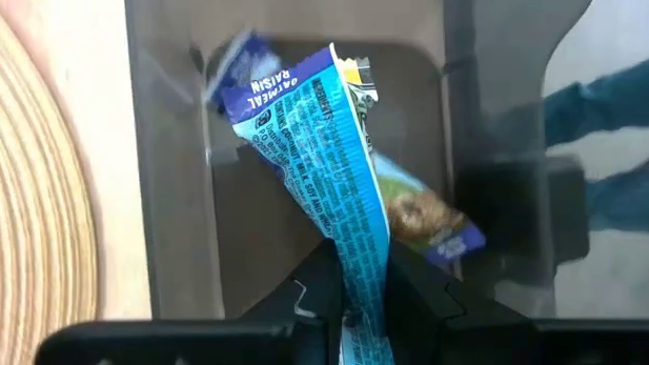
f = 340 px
**Is the surface at x=139, y=220 nearer to the point the photo was taken from than the blue bar at x=331, y=163?
A: Yes
B: No**
B: No

**Depth-wise, the surface at x=452, y=288 or the surface at x=461, y=109: which comes first?
A: the surface at x=461, y=109
B: the surface at x=452, y=288**
B: the surface at x=452, y=288

**how much deeper in the frame is the surface at x=482, y=182 than the surface at x=177, y=305
A: 0.017m
B: 0.073m
C: 0.035m**
C: 0.035m

**Estimate the distance from the camera to the surface at x=271, y=139.
A: 0.053m
B: 0.032m
C: 0.087m**
C: 0.087m

**i need the depth for the surface at x=407, y=97
A: 0.169m
B: 0.087m**
A: 0.169m

